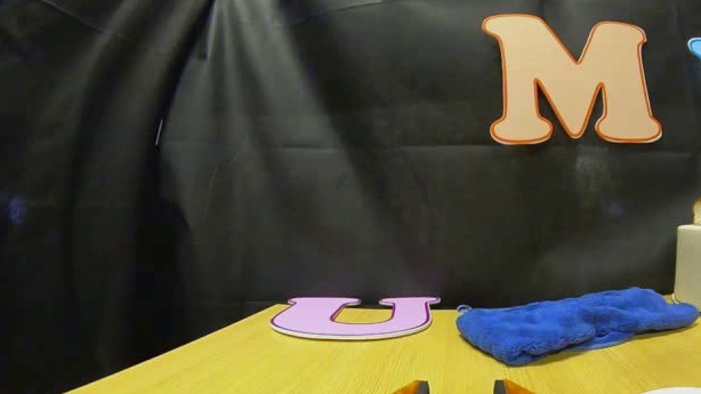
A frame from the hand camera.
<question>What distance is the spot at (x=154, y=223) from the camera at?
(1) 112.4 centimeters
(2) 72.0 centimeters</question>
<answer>2</answer>
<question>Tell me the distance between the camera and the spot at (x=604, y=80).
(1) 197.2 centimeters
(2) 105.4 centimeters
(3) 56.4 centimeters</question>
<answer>3</answer>
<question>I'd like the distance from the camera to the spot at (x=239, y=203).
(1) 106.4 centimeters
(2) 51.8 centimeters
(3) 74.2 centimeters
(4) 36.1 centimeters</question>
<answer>3</answer>
